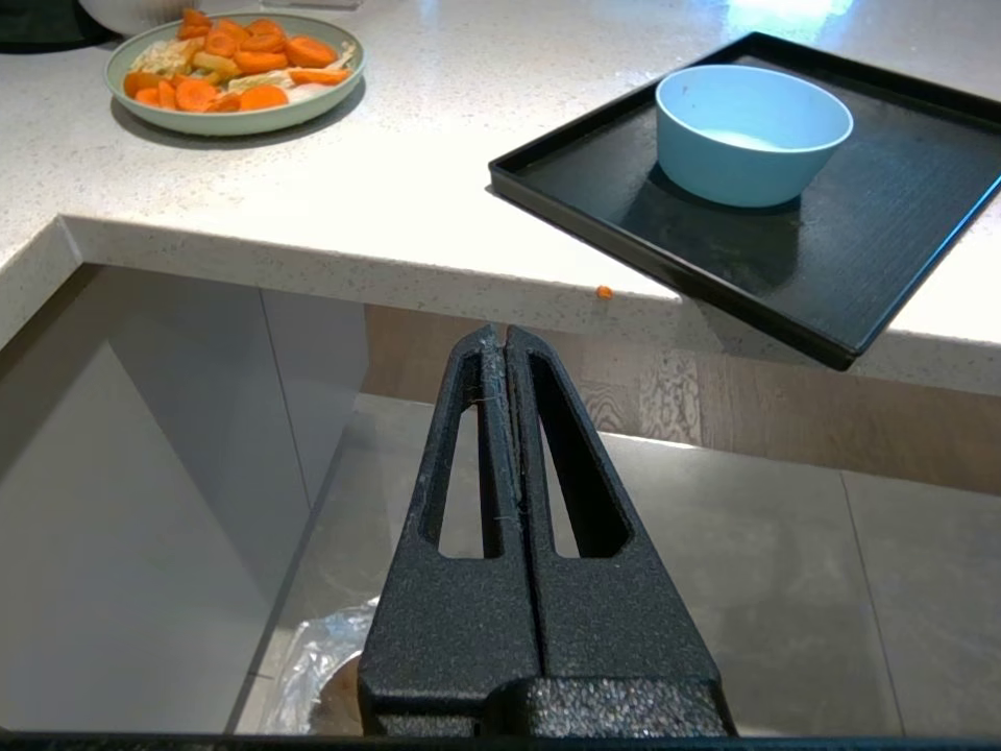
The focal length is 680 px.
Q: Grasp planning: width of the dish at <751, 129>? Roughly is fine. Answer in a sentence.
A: The dish at <751, 129> is approximately 11cm in width.
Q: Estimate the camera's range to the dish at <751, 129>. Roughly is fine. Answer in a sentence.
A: The distance between the lens and the dish at <751, 129> is 47cm.
